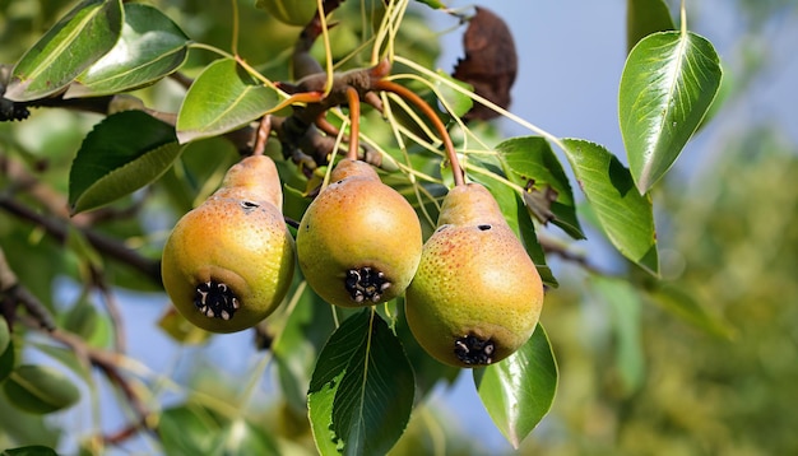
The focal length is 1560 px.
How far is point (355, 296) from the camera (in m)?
0.657
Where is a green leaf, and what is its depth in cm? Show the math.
Position in the image: (664, 99)
Endpoints: (638, 189), (686, 33)
Size in the image = √((686 - 638)² + (189 - 33)²) = 163 px
True size ≈ 7.6 cm
Distance from the camera = focal length · true size / size in the image = 1560 · 7.6 / 163 = 72.7 cm
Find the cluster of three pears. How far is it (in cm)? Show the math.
Position in the image: (356, 261)
Endpoints: (170, 236), (542, 287)
Size in the image = √((542 - 170)² + (287 - 236)²) = 375 px
True size ≈ 15.9 cm
Distance from the camera = focal length · true size / size in the image = 1560 · 15.9 / 375 = 66.1 cm
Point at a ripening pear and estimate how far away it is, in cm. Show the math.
Position in the image: (473, 284)
Endpoints: (472, 366), (474, 184)
Size in the image = √((474 - 472)² + (366 - 184)²) = 182 px
True size ≈ 7.7 cm
Distance from the camera = focal length · true size / size in the image = 1560 · 7.7 / 182 = 66.0 cm
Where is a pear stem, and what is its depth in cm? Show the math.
Position in the image: (432, 120)
Endpoints: (384, 79), (464, 182)
Size in the image = √((464 - 384)² + (182 - 79)²) = 130 px
True size ≈ 6.3 cm
Distance from the camera = focal length · true size / size in the image = 1560 · 6.3 / 130 = 75.6 cm
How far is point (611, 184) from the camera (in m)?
0.772
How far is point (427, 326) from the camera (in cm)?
66.5
